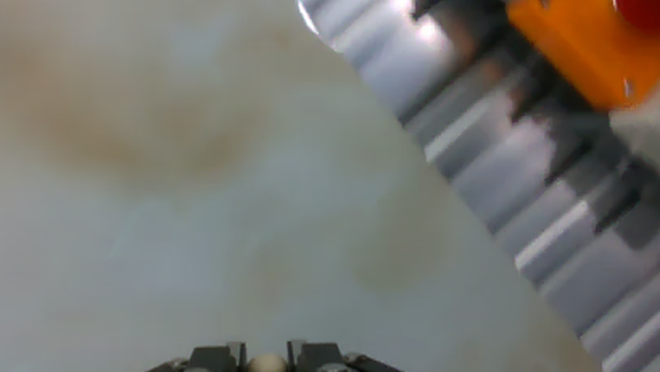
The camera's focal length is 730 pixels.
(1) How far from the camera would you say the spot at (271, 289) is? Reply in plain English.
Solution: I'd say 403 mm.
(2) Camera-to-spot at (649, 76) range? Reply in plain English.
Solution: Approximately 358 mm.
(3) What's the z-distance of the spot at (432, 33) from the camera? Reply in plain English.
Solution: That's 408 mm.
